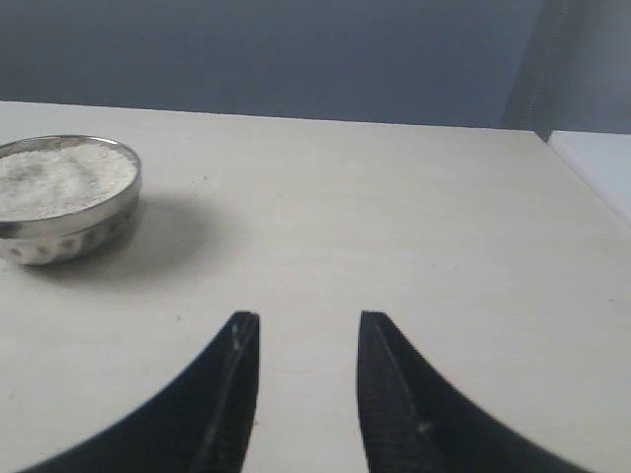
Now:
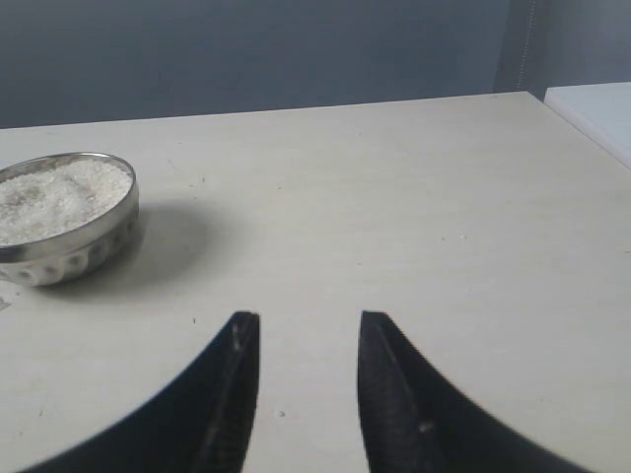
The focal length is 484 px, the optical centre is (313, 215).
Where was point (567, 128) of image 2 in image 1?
[568, 173]
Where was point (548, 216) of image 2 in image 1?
[541, 257]
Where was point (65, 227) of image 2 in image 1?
[64, 209]
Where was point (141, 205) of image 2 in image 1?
[141, 196]
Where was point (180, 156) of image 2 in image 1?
[185, 151]
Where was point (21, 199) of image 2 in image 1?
[23, 175]
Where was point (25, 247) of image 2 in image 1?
[20, 224]
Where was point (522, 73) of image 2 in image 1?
[529, 113]
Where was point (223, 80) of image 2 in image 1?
[235, 81]
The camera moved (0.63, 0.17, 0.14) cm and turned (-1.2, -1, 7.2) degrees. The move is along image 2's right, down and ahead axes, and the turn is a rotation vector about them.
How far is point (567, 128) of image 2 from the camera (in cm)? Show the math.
Same point in image 1: (568, 173)
Lens distortion: small
Without the rotation = (568, 173) rotated by (1.2, 1, -7.2) degrees = (572, 130)
Disparity in x = 572 - 567 = 5 px, too small to triangulate
Estimated depth ≈ 60.5 cm
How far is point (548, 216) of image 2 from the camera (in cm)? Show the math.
Same point in image 1: (541, 257)
Lens distortion: small
Without the rotation = (541, 257) rotated by (1.2, 1, -7.2) degrees = (554, 218)
Disparity in x = 554 - 548 = 6 px, too small to triangulate
Estimated depth ≈ 45.5 cm
